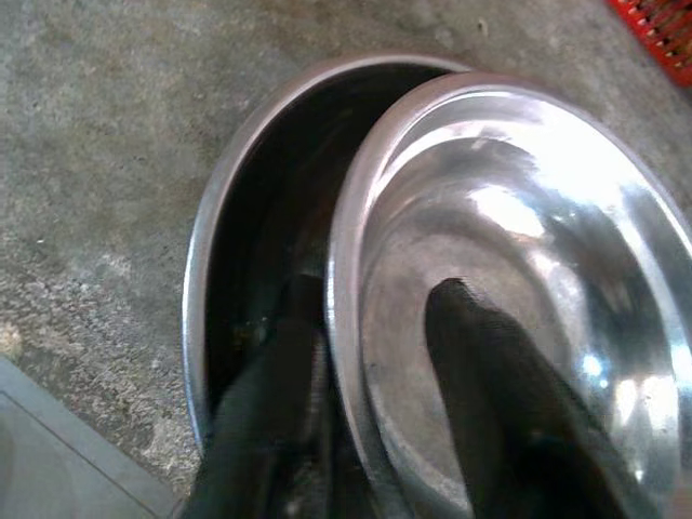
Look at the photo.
The z-distance from the camera to the small plate at (509, 280) is 16.6 centimeters.
From the camera's viewpoint, the closer of the spot at pixel (648, 261) and the spot at pixel (236, 145) is the spot at pixel (236, 145).
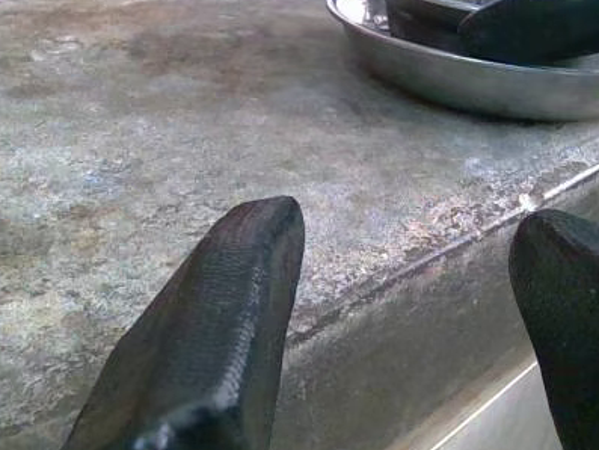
The z-distance from the camera to the wider steel plate at (480, 80) is 21.9 centimeters.
From the camera's viewpoint, the closer of the spot at pixel (106, 132) and the spot at pixel (334, 52) is the spot at pixel (106, 132).
